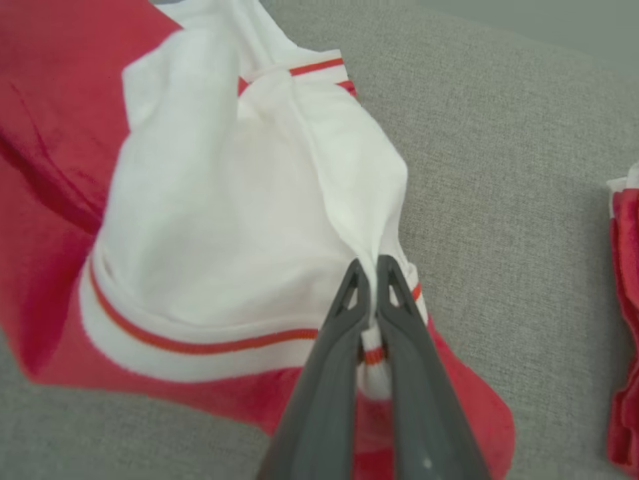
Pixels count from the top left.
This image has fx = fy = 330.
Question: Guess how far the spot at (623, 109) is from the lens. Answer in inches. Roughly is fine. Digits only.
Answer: 8

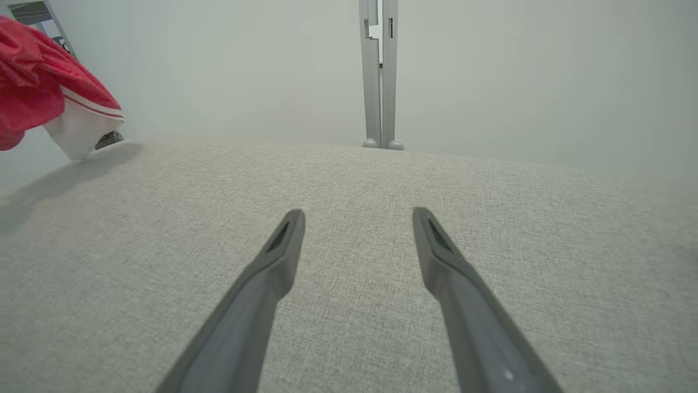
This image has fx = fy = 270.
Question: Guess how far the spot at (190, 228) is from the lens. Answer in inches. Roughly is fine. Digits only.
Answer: 9

